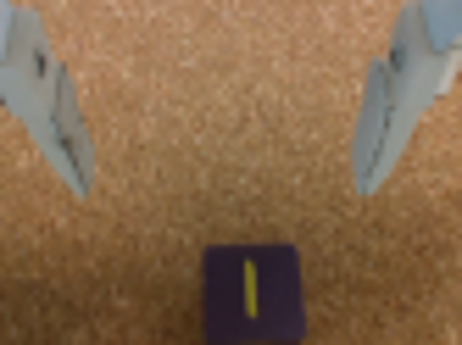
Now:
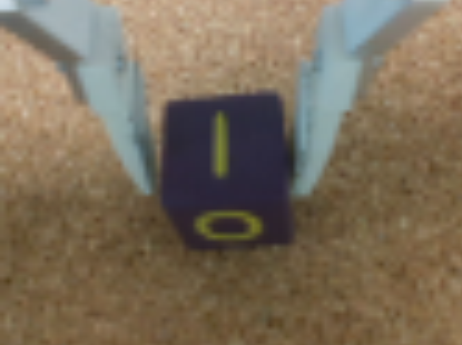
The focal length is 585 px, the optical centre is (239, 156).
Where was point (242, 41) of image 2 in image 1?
[249, 173]
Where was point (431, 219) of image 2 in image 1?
out of view
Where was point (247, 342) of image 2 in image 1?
out of view
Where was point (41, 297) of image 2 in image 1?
out of view
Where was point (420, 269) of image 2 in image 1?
out of view
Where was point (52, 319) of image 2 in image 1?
out of view
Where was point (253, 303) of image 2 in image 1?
out of view
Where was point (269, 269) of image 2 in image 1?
out of view
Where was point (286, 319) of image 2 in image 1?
out of view
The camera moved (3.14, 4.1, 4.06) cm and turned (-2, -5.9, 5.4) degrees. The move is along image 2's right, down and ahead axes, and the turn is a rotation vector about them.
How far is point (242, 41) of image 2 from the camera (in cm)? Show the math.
Match in image 1: (249, 173)
Lens distortion: small
With the camera's turn undone = (249, 173) rotated by (2, 5.9, -5.4) degrees = (310, 149)
Disparity in y = 149 - 41 = 108 px
Pixels from centre = 149 - 156 = -7 px
Depth = (focal length · move down - pixels from centre · move ahead) / disparity = (585 · 4.1 - (-7) · 4.06) / 108 = (2398.5 - (-28.42)) / 108 = 2426.92 / 108 = 22.5 cm
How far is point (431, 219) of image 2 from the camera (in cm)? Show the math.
Match in image 1: out of view, so can't triangulate
Depth by eye ≈ 18.2 cm
